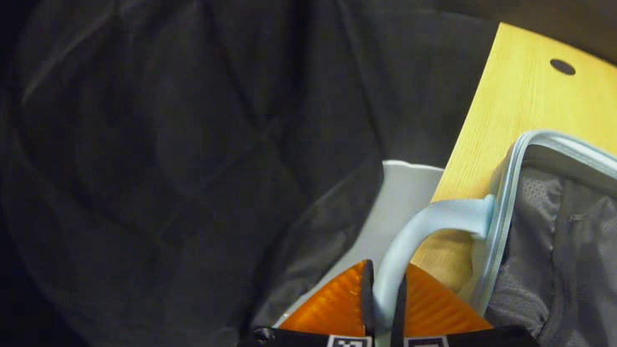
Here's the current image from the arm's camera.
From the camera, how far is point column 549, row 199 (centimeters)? The camera is 16.2 centimeters from point column 549, row 199.
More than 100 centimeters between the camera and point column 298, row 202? no
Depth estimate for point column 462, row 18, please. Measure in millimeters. 401 millimeters from the camera.
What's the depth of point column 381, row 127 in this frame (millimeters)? The depth is 805 millimeters.
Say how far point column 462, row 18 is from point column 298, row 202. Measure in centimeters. Close to 61.9 centimeters.
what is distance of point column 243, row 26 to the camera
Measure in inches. I'd say 13.8 inches.
